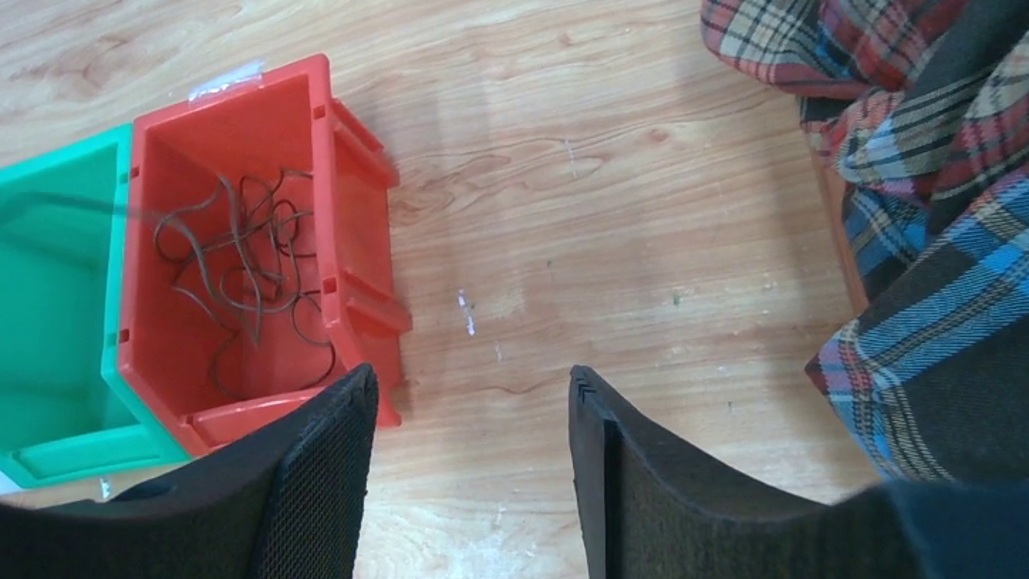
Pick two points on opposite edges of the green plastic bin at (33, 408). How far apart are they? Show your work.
Actual size ~ 18.2 cm
Edges: (17, 165), (70, 479)
Size in the image = sqrt((70 - 17)**2 + (479 - 165)**2) = 318 px
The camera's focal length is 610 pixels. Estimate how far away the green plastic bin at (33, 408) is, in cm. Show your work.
Depth = focal length * actual size / size in the image = 610 * 18.2 / 318 = 34.9 cm
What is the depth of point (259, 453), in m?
0.090
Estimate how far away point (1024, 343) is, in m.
0.156
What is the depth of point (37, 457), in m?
0.337
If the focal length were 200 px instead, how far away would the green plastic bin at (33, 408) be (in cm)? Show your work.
Depth = focal length * actual size / size in the image = 200 * 18.2 / 318 = 11.4 cm
